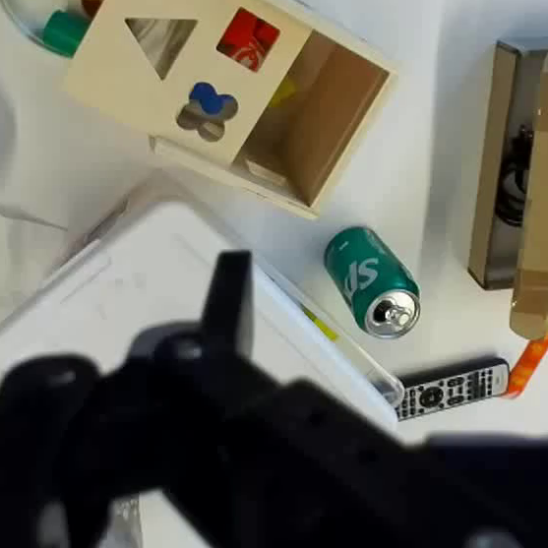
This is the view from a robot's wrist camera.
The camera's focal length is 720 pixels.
- the green metal soda can - width: 62 mm
- farther one between the green metal soda can and the black remote control: the black remote control
- the orange strip depth (from camera): 897 mm
- the green metal soda can len: 122 mm
- Euclidean the green metal soda can located at 376,283–the black remote control located at 458,384: 276 mm
